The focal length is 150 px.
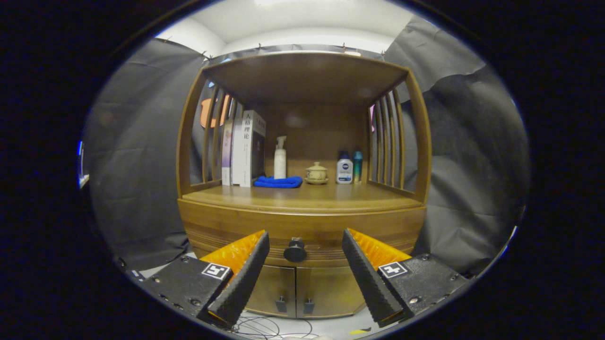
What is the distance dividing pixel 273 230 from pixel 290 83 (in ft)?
1.497

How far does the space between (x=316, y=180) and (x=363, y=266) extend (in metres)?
0.439

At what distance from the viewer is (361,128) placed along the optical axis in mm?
577

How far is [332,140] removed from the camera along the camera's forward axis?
1.924 ft

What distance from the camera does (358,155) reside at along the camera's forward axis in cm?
55.8

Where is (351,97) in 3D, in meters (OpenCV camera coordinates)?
(0.161, -0.313, 0.469)

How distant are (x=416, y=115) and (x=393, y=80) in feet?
0.535

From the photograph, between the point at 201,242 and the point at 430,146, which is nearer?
the point at 430,146

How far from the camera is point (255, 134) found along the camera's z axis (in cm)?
45.8

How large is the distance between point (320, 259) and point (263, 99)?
0.614 metres

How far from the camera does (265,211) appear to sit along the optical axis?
0.813 feet

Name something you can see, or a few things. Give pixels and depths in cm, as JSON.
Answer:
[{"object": "folded blue cloth", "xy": [278, 181], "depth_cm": 44.9}, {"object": "countertop stand books", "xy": [244, 148], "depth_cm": 42.3}, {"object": "small lidded cup", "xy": [316, 173], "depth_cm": 51.5}, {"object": "white pump bottle", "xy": [280, 160], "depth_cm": 54.5}]

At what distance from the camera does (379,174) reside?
0.475 m

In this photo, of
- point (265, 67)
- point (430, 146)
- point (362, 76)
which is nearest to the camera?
point (430, 146)

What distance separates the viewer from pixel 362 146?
1.913ft

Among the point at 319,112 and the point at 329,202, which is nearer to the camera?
the point at 329,202

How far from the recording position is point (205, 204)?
24.7 centimetres

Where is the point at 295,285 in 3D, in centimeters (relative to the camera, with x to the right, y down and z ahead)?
(-2.6, 30.5, 25.7)
